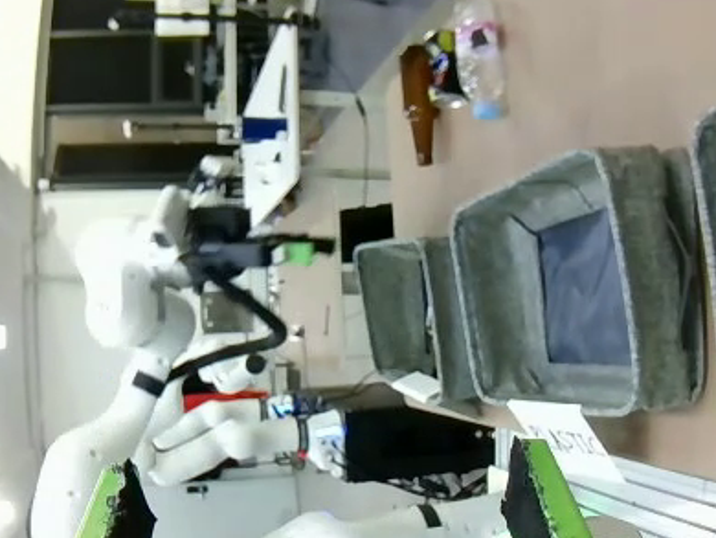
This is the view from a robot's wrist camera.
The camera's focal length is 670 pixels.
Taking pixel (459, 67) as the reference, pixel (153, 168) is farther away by 431.1 cm.
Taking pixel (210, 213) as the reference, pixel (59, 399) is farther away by 406.2 cm.
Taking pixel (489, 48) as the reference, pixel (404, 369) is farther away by 28.2 cm.
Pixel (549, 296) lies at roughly 75.1 cm from the camera.
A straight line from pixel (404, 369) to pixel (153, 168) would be 451.8 cm long.
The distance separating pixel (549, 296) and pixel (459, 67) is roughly 32.9 cm.
